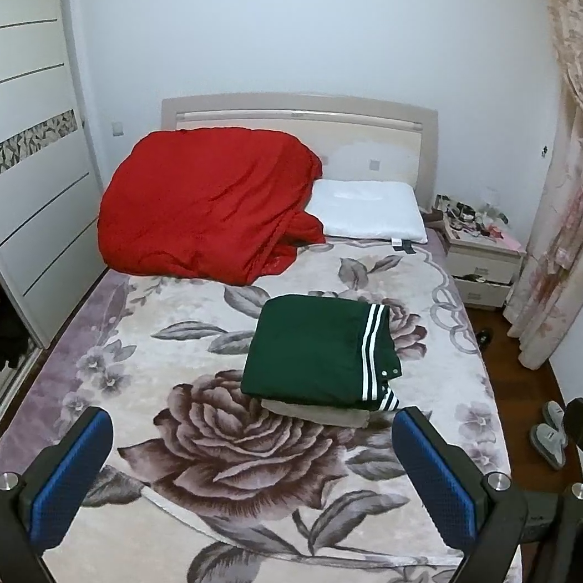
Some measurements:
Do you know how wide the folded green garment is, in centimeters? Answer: 31.3
